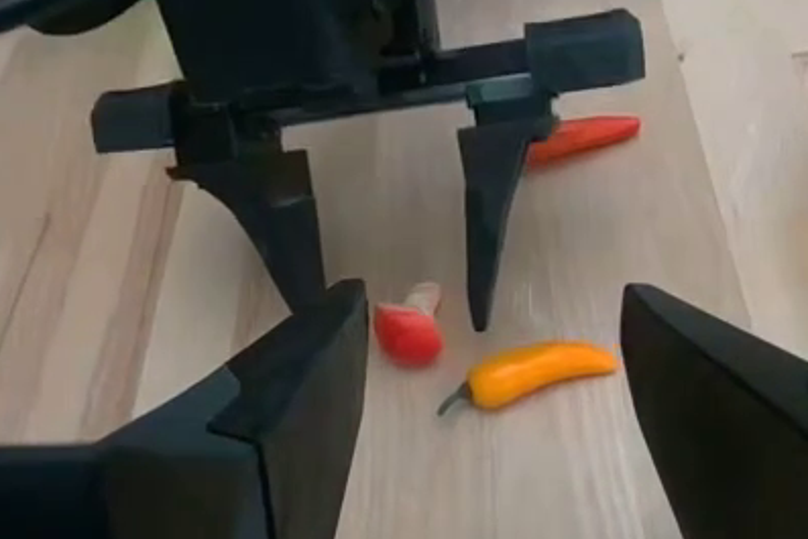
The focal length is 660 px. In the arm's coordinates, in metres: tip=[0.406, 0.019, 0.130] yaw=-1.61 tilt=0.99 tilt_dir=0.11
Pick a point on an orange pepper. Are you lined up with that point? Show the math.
Orange pepper: at (540, 365)
Going straight down, the gripper lands at: (554, 484)
Offset right in the picture ~ 0.000 m
Offset up in the picture ~ 0.035 m
Picture right, in the arm's axes = (cos(yaw), sin(yaw)) = (cos(-1.61), sin(-1.61)) = (-0.039, -0.999)
Picture up, in the arm's axes = (-sin(yaw), cos(yaw)) = (0.999, -0.039)
Move = offset right * picture right + offset up * picture up = 0.000 * (-0.039, -0.999) + 0.035 * (0.999, -0.039) = (0.035, -0.001) m
Goal = tip + move = (0.406, 0.019) + (0.035, -0.001) = (0.441, 0.018) m
Distance to move = sqrt(0.035**2 + (-0.001)**2) = 0.035 m
Lined up (within 0.02 m)? 0.035 >= 0.02, so no
